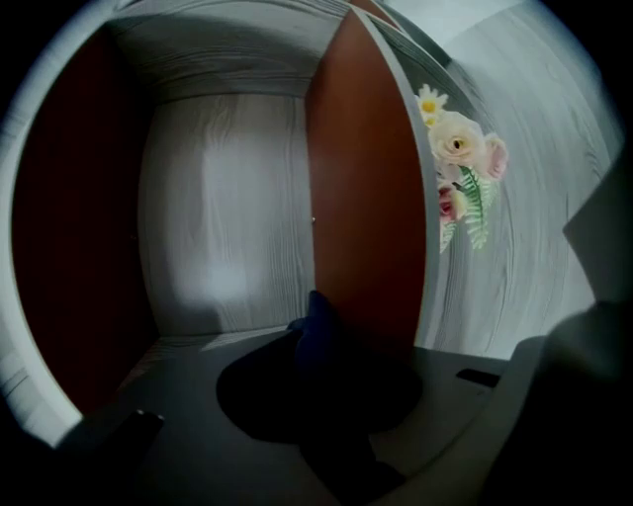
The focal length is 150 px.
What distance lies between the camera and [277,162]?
0.15 m

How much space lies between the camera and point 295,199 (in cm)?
16.5

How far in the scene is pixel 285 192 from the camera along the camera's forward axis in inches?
6.33

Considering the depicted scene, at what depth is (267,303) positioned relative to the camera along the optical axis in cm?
16.3

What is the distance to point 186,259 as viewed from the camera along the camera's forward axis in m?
0.13

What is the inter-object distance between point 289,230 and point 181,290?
0.14 meters

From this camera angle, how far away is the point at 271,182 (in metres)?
0.15

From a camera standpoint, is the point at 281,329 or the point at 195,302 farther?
the point at 281,329

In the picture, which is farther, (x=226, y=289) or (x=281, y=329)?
(x=281, y=329)

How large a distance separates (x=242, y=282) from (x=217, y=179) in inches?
4.51

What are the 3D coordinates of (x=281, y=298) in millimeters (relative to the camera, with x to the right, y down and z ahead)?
(-42, 54, 169)

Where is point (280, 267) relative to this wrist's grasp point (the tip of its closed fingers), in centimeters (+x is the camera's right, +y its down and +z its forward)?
(-5.0, -3.7, 5.6)

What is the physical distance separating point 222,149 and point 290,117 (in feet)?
0.32

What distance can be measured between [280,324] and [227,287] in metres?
0.08

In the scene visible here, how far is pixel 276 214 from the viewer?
6.28 inches

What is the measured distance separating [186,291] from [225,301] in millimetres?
44

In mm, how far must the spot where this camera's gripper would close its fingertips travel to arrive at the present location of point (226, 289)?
113

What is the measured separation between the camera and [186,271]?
126 millimetres

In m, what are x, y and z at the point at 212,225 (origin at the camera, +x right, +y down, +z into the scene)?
(-0.108, -0.028, 0.135)

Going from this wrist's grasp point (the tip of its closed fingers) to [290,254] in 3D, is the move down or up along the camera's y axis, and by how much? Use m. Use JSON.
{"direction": "up", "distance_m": 0.052}

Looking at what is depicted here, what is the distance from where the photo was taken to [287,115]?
149 millimetres

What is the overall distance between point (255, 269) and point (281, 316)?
0.07m

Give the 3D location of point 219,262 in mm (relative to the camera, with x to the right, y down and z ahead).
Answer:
(-103, 10, 140)
